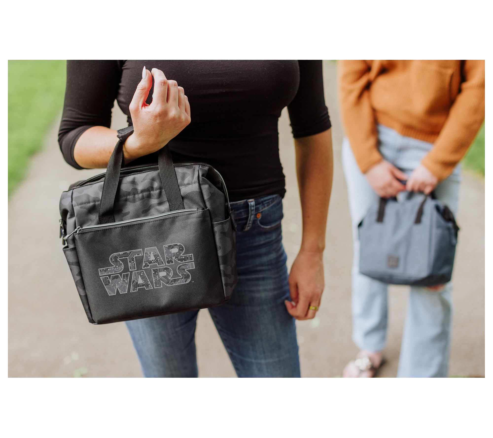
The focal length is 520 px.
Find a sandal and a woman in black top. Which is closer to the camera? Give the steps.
Sandal: at (361, 367), depth ~ 151.0 cm
Woman in black top: at (248, 174), depth ~ 91.2 cm
Compare the depths: 91.2 < 151.0
Answer: woman in black top
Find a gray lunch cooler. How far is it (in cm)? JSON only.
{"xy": [148, 238], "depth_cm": 85.0}
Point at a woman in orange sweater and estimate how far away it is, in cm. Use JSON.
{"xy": [395, 161], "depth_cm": 128.7}
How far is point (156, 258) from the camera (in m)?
0.857
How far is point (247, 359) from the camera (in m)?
1.014
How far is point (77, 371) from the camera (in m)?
1.495
